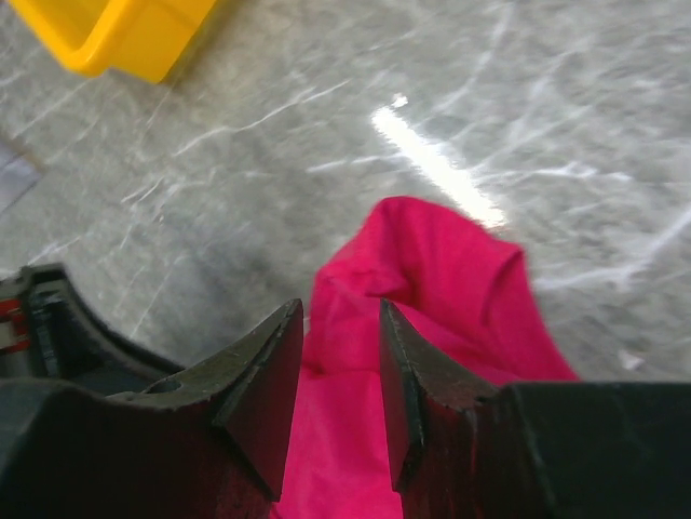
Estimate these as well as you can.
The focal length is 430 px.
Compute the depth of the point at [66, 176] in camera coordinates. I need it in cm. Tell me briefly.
The range from the camera to the point at [66, 176] is 33 centimeters.
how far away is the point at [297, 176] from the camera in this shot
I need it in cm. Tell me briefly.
Looking through the camera, the point at [297, 176] is about 26 centimeters away.
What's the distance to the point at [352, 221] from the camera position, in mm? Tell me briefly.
From the lens, the point at [352, 221] is about 247 millimeters away.
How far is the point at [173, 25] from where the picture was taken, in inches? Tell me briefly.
In camera coordinates, the point at [173, 25] has a depth of 10 inches.
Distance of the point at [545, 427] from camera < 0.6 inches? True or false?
false
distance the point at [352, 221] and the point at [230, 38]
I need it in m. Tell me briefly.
The 3D distance between the point at [352, 221] and the point at [230, 38] comes to 0.15 meters.
